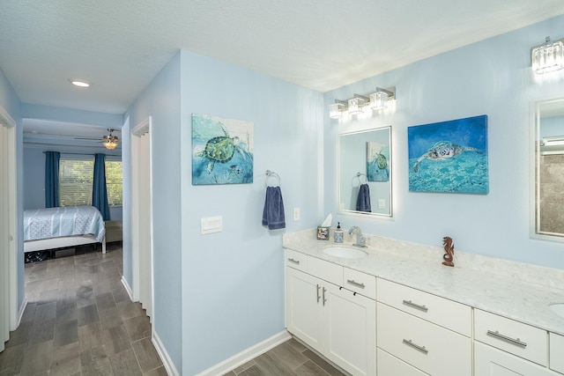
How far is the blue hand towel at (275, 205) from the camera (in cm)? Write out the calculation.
Edge pixels: (273, 186), (273, 230)
Physical size ≈ 36.8 cm
Apparent size = 230 - 186 = 44 px
Focal length ≈ 260 px
Depth = focal length * physical size / apparent size = 260 * 36.8 / 44 = 217.5 cm
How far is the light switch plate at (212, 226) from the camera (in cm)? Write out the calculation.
Edge pixels: (200, 225), (222, 225)
Physical size ≈ 16.5 cm
Apparent size = 222 - 200 = 22 px
Depth = focal length * physical size / apparent size = 260 * 16.5 / 22 = 195.0 cm
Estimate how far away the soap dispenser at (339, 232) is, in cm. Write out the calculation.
Edge pixels: (338, 221), (338, 243)
Physical size ≈ 20.1 cm
Apparent size = 243 - 221 = 22 px
Depth = focal length * physical size / apparent size = 260 * 20.1 / 22 = 237.5 cm
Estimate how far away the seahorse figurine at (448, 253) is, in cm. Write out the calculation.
Edge pixels: (448, 236), (448, 266)
Physical size ≈ 20.9 cm
Apparent size = 266 - 236 = 30 px
Depth = focal length * physical size / apparent size = 260 * 20.9 / 30 = 181.1 cm
